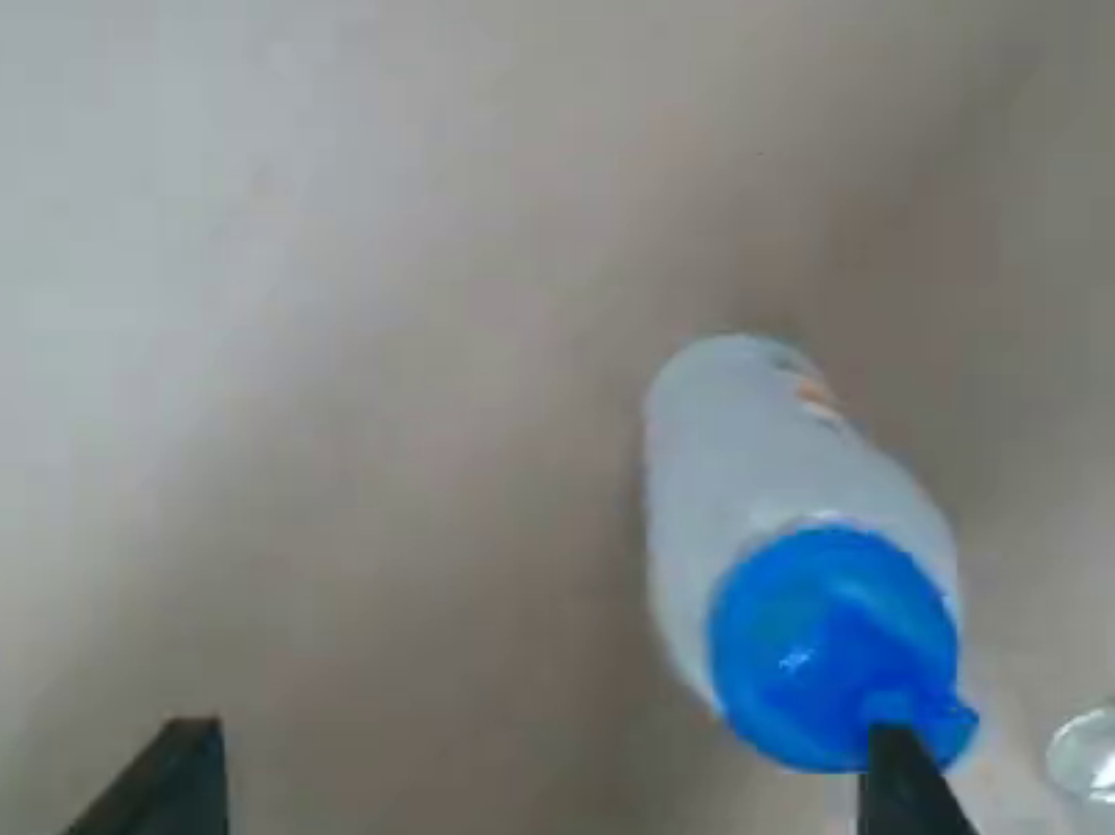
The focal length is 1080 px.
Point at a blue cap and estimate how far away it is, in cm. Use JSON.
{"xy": [833, 639], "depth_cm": 24.7}
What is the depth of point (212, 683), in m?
0.54
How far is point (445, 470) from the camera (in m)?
0.52
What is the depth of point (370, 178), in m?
0.49
